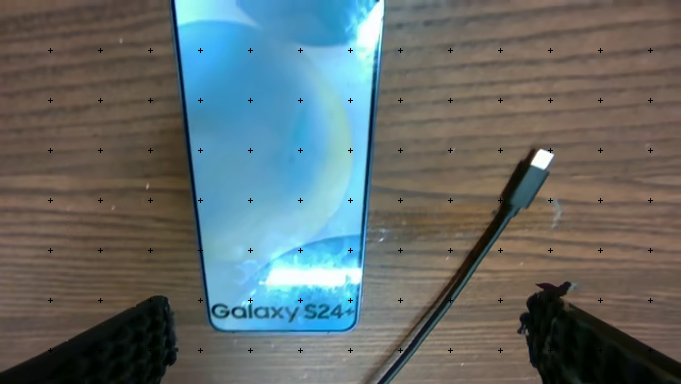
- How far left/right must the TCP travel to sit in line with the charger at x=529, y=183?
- Right by 86 mm.
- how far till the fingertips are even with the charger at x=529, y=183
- 72 mm.
